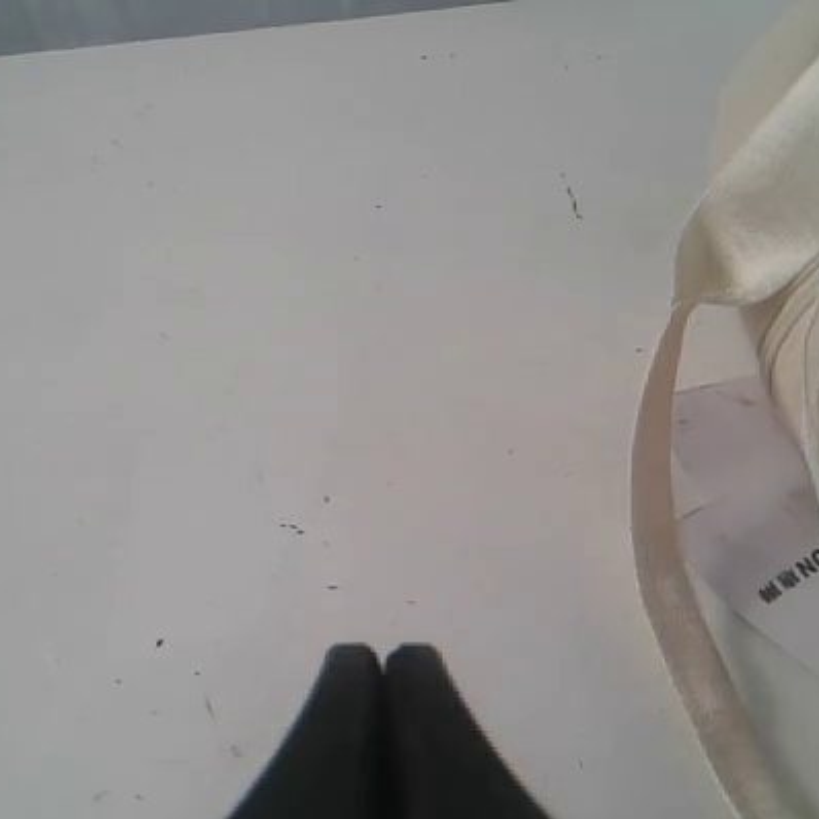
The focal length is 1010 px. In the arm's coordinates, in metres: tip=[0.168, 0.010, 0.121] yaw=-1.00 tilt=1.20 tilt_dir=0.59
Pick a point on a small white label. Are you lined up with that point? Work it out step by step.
Small white label: at (772, 540)
Going straight down, the gripper lands: below the picture
Offset right in the picture ≈ 0.105 m
Offset up in the picture ≈ 0.126 m
Picture right, in the arm's axes = (cos(yaw), sin(yaw)) = (cos(-1.00), sin(-1.00)) = (0.540, -0.841)
Picture up, in the arm's axes = (-sin(yaw), cos(yaw)) = (0.841, 0.540)
Move = offset right * picture right + offset up * picture up = 0.105 * (0.540, -0.841) + 0.126 * (0.841, 0.540) = (0.163, -0.020) m
Goal = tip + move = (0.168, 0.010) + (0.163, -0.020) = (0.331, -0.010) m
Length of the move = sqrt(0.163^2 + (-0.020)^2) = 0.164 m
Lined up (within 0.02 m)? 0.164 >= 0.02, so no
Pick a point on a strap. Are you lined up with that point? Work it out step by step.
Strap: at (678, 620)
Going straight down, the gripper lands: below the picture
Offset right in the picture ≈ 0.074 m
Offset up in the picture ≈ 0.100 m
Picture right, in the arm's axes = (cos(yaw), sin(yaw)) = (cos(-1.00), sin(-1.00)) = (0.540, -0.841)
Picture up, in the arm's axes = (-sin(yaw), cos(yaw)) = (0.841, 0.540)
Move = offset right * picture right + offset up * picture up = 0.074 * (0.540, -0.841) + 0.100 * (0.841, 0.540) = (0.124, -0.008) m
Goal = tip + move = (0.168, 0.010) + (0.124, -0.008) = (0.292, 0.002) m
Length of the move = sqrt(0.124^2 + (-0.008)^2) = 0.124 m
Lined up (within 0.02 m)? 0.124 >= 0.02, so no
